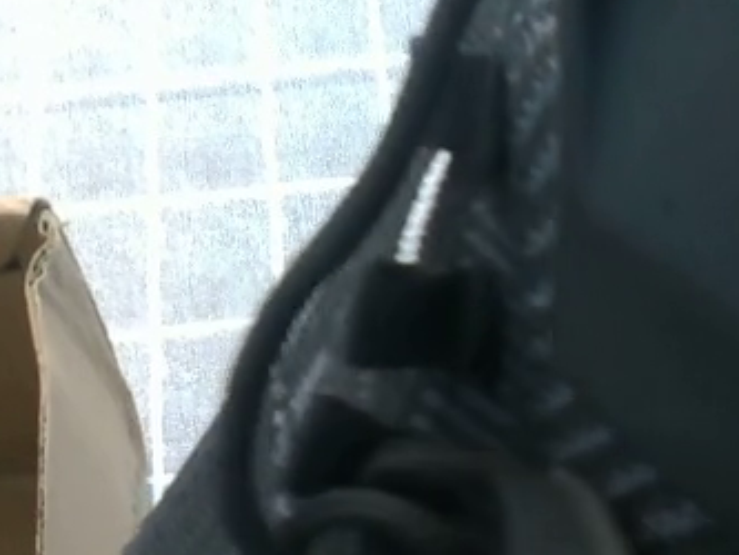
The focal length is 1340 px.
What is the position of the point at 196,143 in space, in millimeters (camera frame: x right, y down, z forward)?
(-56, -44, 435)

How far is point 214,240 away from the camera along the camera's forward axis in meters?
0.42

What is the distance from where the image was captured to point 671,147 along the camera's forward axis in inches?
3.29

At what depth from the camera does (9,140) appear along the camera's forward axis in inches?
17.20

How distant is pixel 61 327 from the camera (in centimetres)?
28.4

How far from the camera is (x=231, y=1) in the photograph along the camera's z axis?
46.3 cm

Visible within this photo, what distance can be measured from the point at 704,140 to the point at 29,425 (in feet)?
1.00

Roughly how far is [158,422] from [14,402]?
0.05 meters

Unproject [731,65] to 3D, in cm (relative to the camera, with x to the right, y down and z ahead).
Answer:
(2.0, -1.2, 7.9)

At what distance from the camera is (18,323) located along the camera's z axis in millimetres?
313

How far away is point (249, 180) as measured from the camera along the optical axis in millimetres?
427

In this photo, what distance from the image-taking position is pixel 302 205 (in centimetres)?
42.2

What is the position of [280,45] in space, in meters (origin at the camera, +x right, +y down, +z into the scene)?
(-0.030, -0.078, 0.453)

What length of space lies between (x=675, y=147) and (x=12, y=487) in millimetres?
322

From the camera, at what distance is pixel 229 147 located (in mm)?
433

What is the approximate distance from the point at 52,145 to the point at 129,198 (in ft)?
0.11
